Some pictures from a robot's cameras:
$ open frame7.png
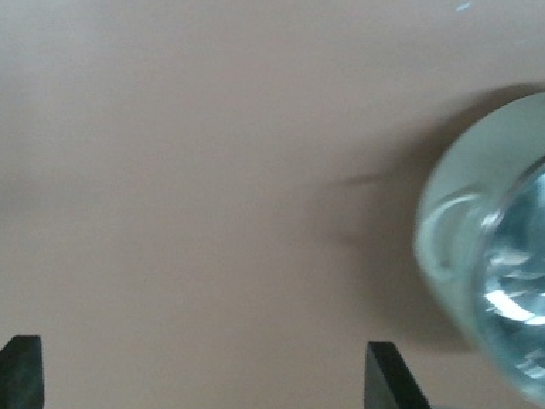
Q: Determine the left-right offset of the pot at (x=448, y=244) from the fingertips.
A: 17.4 centimeters right
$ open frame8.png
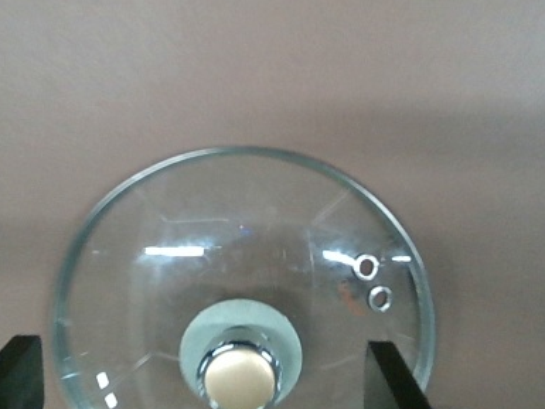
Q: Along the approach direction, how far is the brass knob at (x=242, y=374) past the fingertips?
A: 11.3 centimeters
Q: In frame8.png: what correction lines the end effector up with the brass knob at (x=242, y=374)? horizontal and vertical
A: 1.2 centimeters right, 5.7 centimeters down
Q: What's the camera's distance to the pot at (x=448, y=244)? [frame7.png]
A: 43.0 centimeters
